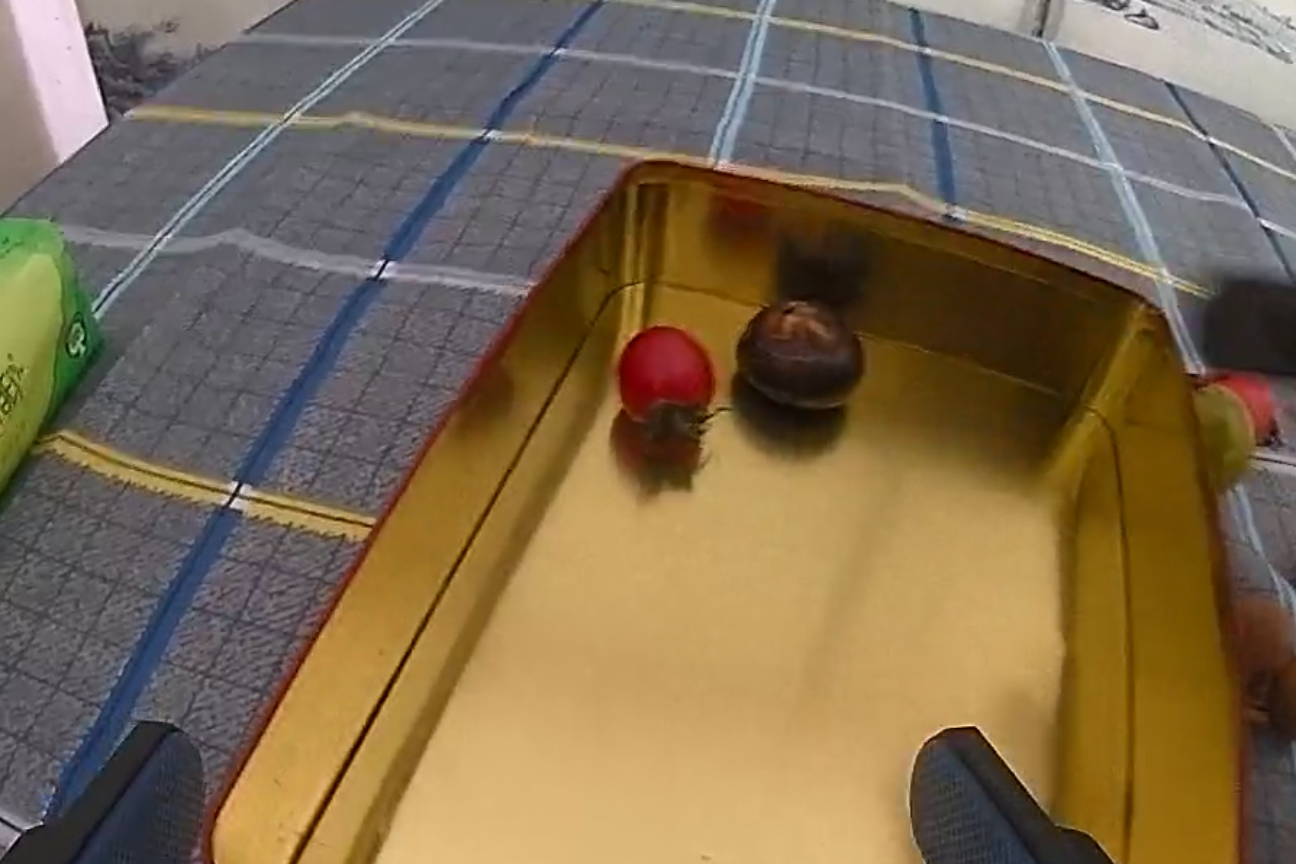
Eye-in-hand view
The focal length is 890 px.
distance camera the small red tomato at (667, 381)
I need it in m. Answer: Approx. 0.234 m
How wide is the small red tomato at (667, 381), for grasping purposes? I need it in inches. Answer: Approx. 1.1 in
